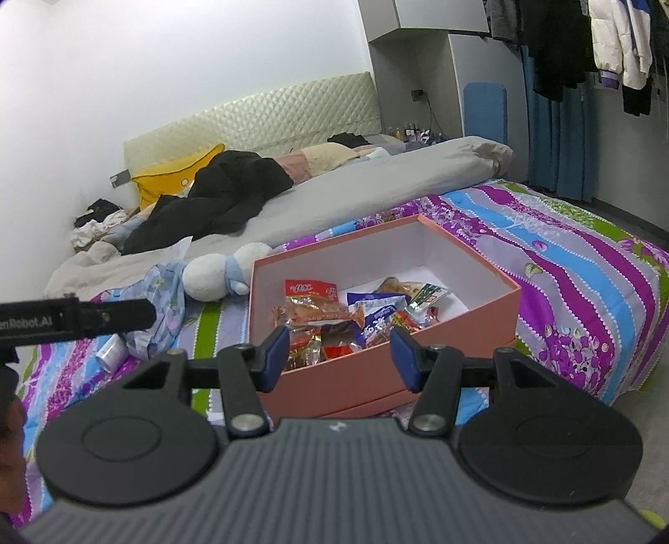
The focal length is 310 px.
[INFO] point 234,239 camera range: 87 cm
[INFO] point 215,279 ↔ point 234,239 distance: 26 cm
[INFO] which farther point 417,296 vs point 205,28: Point 205,28
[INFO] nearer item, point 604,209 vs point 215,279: Point 215,279
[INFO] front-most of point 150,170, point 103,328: Point 103,328
